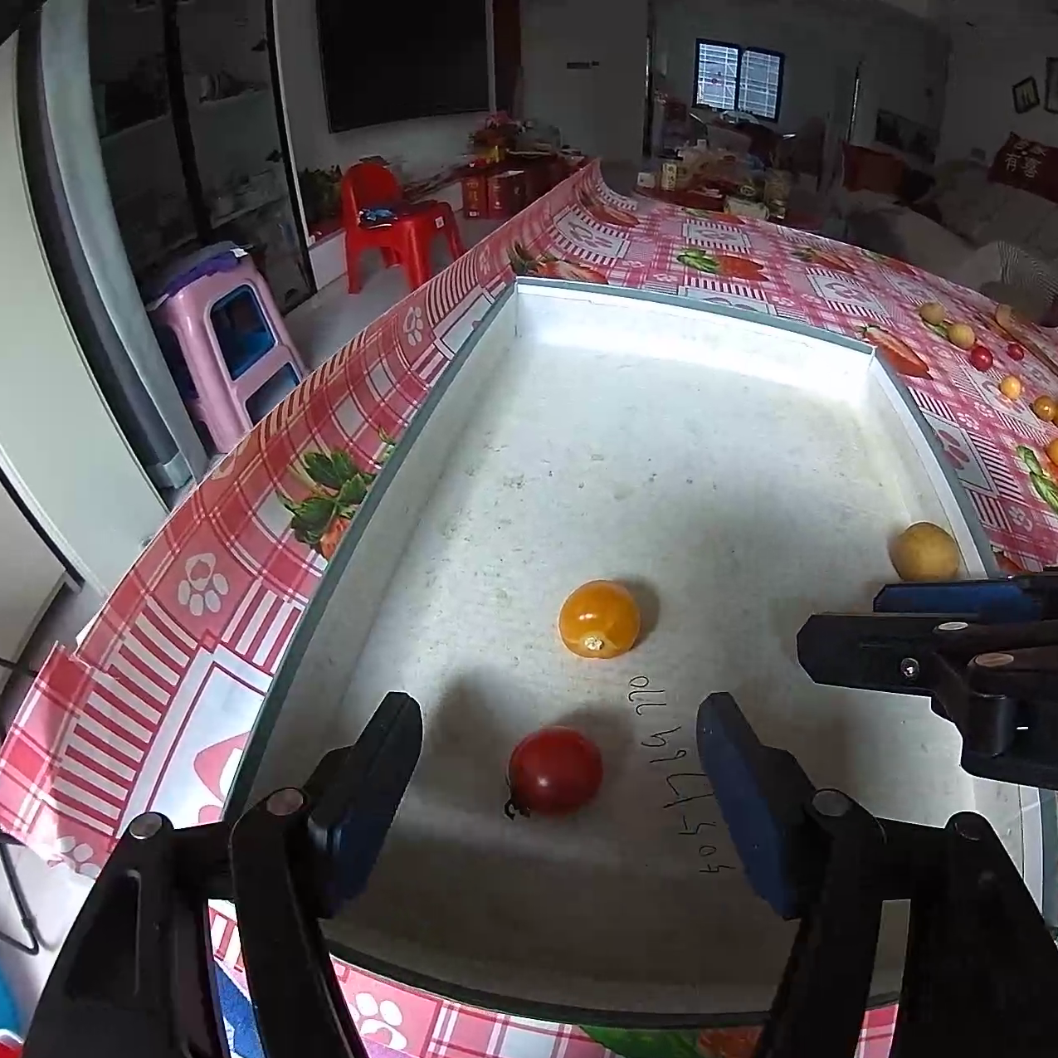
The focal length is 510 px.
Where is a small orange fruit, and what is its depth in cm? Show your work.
Pixel: (602, 616)
Endpoints: (558, 619), (640, 619)
Size in pixels = 640 − 558 = 82 px
Real size ≈ 2.2 cm
Depth = focal length × real size / size in pixels = 510 × 2.2 / 82 = 13.7 cm
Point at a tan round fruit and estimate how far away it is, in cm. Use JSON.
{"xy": [924, 552], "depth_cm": 15.1}
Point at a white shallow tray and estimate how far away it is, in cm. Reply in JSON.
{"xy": [730, 465], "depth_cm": 20.1}
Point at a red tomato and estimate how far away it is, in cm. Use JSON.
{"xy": [555, 769], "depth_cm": 10.9}
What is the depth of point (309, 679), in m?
0.115
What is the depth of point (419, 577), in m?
0.163
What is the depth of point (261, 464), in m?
0.140
